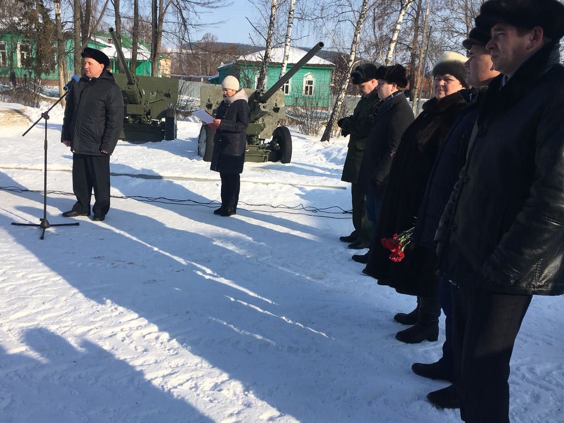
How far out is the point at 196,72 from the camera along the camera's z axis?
180 ft

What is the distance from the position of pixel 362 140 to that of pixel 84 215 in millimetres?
3094

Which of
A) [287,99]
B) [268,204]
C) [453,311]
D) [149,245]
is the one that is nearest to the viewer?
[453,311]

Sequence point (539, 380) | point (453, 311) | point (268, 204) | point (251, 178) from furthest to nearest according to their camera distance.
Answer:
point (251, 178)
point (268, 204)
point (539, 380)
point (453, 311)

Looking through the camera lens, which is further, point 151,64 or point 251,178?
point 151,64

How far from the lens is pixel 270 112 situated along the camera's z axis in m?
10.7

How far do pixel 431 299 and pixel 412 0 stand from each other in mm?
12323

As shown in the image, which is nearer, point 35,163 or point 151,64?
point 35,163

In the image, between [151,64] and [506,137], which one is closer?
[506,137]

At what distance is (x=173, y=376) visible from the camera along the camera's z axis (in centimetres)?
258

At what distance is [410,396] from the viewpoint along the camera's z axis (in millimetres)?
2570

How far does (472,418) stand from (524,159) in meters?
0.93

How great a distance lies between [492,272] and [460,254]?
0.67ft

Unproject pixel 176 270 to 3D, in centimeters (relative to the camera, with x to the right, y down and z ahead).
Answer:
(-84, 47, 416)

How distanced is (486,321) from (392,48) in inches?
561

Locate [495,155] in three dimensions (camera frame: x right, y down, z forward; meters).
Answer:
(0.70, -0.18, 1.75)

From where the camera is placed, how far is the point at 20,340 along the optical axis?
278cm

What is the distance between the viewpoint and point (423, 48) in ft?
72.9

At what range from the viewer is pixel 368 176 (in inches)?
173

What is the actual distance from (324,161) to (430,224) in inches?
353

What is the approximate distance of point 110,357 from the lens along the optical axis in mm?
2699

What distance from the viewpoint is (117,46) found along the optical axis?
1103 centimetres

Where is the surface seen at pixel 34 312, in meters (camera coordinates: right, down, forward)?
(-1.50, 0.61, 3.14)
